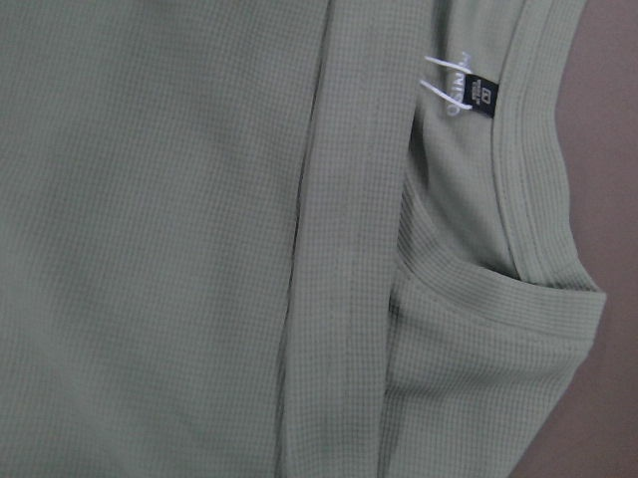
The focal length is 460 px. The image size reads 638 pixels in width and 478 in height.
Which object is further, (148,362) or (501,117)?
(501,117)

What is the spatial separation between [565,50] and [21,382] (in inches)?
9.61

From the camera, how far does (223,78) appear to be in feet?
0.565

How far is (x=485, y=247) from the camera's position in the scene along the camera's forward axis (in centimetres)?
18.2

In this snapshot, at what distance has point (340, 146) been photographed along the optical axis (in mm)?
175

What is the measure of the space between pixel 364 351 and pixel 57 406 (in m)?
0.112

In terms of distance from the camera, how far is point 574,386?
0.185 meters

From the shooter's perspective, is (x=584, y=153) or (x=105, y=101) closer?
(x=105, y=101)

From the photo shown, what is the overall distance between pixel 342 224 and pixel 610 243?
112 mm

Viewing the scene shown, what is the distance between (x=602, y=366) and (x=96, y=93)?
0.224 metres

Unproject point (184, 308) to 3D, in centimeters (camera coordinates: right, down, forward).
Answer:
(-4.9, 2.6, 16.8)

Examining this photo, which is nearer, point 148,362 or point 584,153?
point 148,362

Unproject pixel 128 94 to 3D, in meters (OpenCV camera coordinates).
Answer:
(-0.071, -0.053, 0.170)

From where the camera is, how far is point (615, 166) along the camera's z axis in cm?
19.1

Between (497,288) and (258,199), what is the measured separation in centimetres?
9.9

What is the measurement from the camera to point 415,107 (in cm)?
17.8

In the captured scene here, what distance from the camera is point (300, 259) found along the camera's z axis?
17.4 centimetres

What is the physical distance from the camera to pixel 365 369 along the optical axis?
173 millimetres

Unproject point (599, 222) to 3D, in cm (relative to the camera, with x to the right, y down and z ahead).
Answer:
(11.5, -0.6, 19.0)

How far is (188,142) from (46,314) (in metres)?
0.080

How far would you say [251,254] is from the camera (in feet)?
0.568
